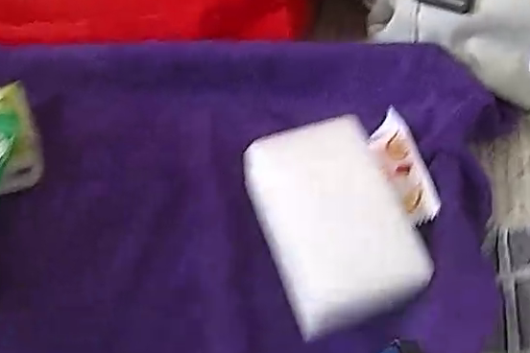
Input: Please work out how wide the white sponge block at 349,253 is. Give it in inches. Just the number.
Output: 2.2
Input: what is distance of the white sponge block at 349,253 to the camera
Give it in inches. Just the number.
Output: 8.5
